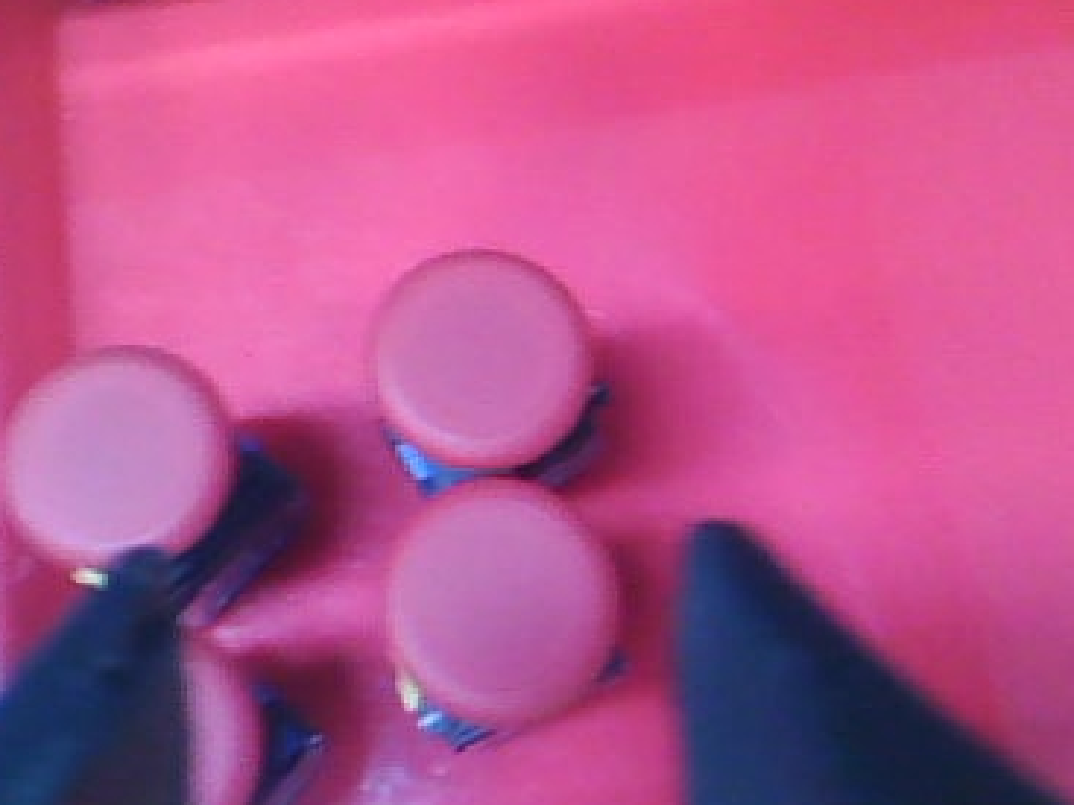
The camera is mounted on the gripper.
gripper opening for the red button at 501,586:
3.6 cm.
